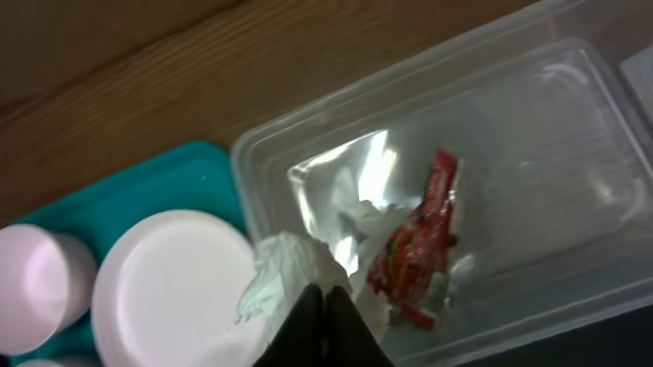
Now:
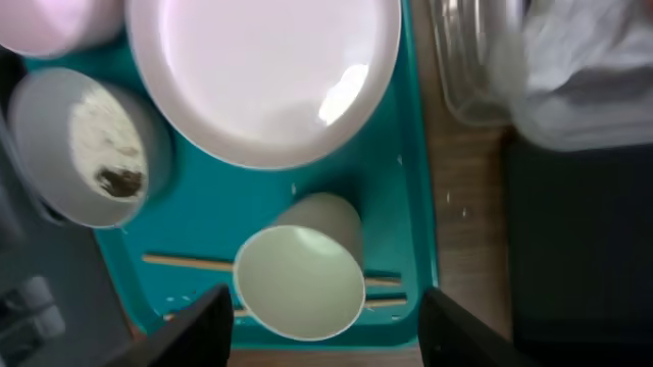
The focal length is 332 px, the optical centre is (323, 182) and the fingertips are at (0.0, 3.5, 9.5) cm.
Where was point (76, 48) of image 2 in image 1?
[53, 335]
